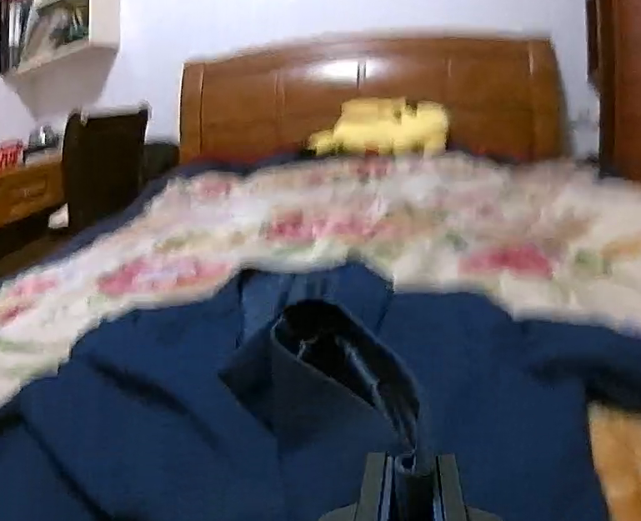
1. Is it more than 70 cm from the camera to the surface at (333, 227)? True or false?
true
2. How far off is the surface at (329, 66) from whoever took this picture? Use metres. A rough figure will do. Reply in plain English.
The distance from the camera to the surface at (329, 66) is 1.88 m.
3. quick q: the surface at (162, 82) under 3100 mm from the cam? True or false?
true
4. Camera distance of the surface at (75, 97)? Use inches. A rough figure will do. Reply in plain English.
Along the camera's viewing axis, the surface at (75, 97) is 83 in out.
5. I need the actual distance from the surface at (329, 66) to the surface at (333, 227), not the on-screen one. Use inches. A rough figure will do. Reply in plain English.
Between the surface at (329, 66) and the surface at (333, 227), the distance is 41 in.
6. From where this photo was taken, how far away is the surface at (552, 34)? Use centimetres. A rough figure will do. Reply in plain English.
From the viewpoint of this photo, the surface at (552, 34) is 176 cm away.
